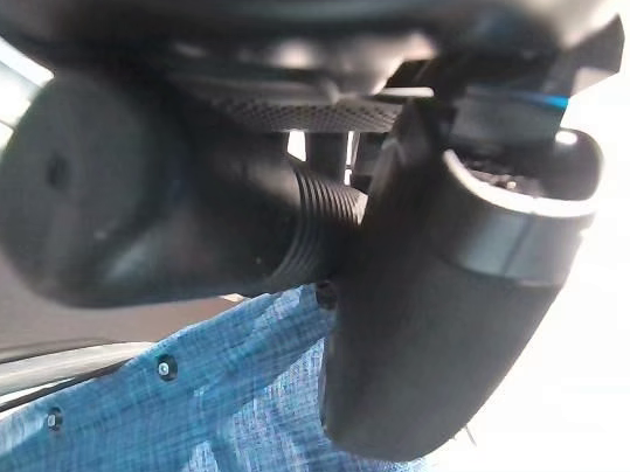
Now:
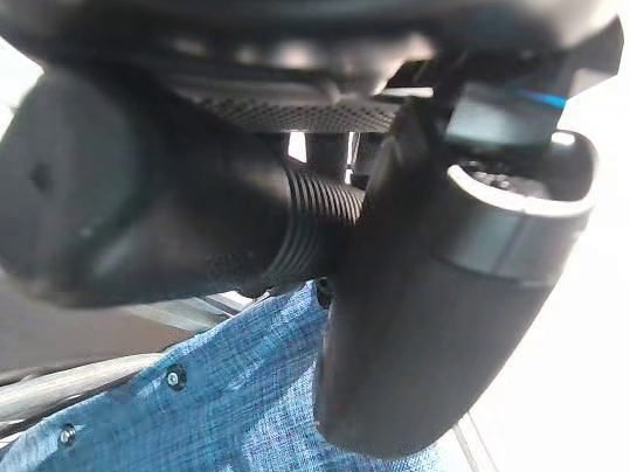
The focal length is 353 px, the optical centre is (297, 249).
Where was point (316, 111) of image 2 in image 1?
on the gripper
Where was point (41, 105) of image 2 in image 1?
on the gripper
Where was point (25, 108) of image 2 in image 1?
on the gripper
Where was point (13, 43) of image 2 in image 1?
on the gripper
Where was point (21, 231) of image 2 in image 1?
on the gripper
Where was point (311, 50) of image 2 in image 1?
on the gripper
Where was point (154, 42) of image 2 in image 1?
on the gripper
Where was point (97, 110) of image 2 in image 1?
on the gripper
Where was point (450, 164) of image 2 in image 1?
moved
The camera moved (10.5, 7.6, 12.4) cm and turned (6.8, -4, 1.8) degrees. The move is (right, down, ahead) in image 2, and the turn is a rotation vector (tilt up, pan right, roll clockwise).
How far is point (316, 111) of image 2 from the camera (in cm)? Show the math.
Match in image 1: it moves with the camera, so can't triangulate
Estimated depth ~ 8.6 cm
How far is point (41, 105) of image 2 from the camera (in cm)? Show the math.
Match in image 1: it moves with the camera, so can't triangulate
Estimated depth ~ 4.4 cm
